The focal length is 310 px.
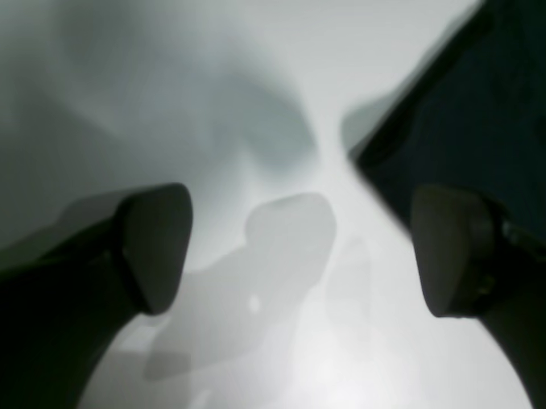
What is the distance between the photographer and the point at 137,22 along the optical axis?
0.402 feet

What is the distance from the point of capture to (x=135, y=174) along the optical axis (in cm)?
11.8

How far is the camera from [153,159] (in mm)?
120

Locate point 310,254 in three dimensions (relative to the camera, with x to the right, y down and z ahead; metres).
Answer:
(0.017, 0.022, 0.136)

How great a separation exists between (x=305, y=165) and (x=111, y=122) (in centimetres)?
7.6

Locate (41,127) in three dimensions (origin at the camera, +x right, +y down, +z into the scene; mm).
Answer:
(-76, -26, 111)

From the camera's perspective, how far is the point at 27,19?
0.113 m

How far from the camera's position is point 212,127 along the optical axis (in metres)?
0.128

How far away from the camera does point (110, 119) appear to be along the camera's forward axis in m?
0.117

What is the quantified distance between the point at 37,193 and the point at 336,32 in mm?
140

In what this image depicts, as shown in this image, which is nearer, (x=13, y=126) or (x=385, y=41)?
(x=13, y=126)

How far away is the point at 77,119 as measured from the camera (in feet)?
0.375

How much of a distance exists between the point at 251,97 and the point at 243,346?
0.336ft

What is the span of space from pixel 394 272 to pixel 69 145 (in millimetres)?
145

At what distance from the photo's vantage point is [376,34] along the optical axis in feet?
0.513

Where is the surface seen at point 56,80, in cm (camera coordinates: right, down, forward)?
(-7.3, -4.2, 11.4)

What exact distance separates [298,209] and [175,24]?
8.9cm

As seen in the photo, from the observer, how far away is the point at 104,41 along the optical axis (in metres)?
0.119
